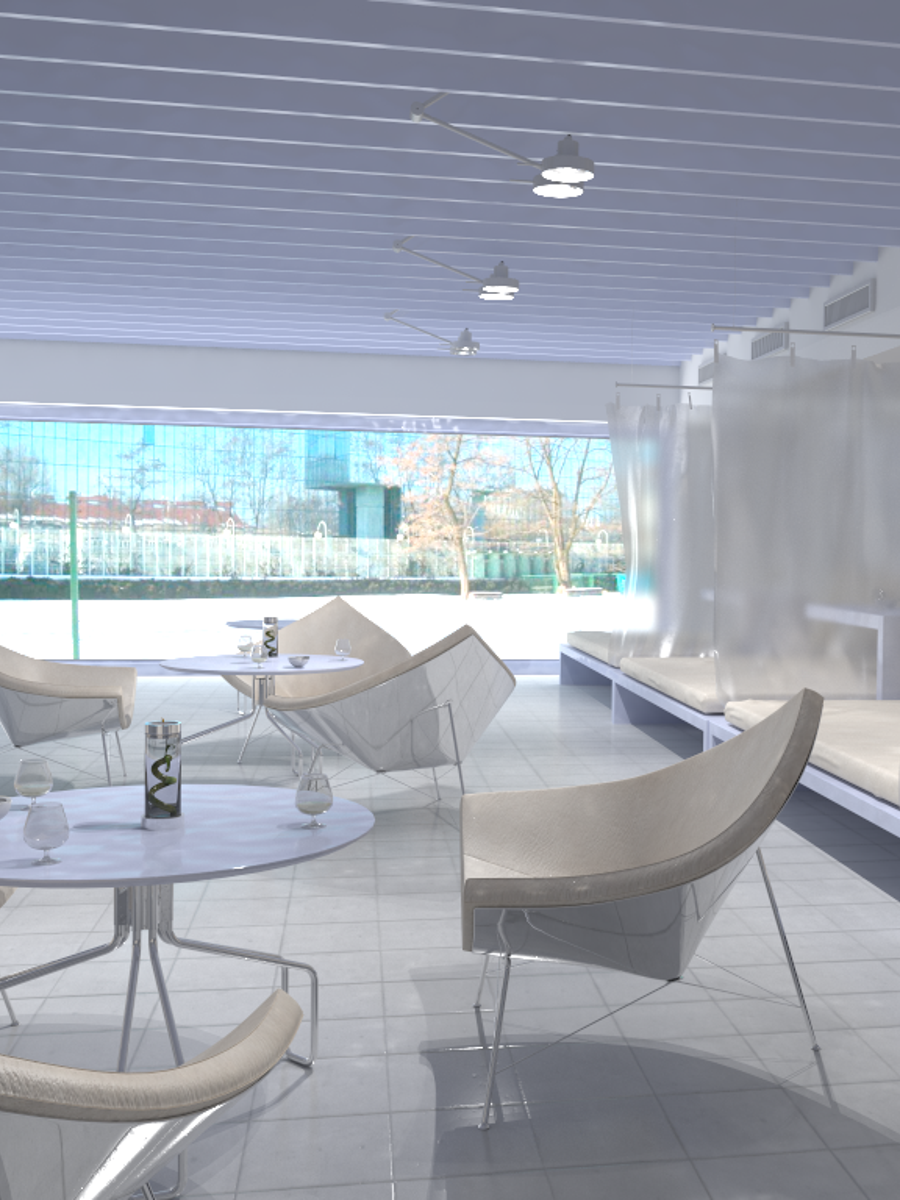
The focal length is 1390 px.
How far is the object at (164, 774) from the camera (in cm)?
247.1
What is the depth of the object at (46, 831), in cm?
218.7
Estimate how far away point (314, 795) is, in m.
2.46
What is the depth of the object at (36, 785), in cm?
261.7
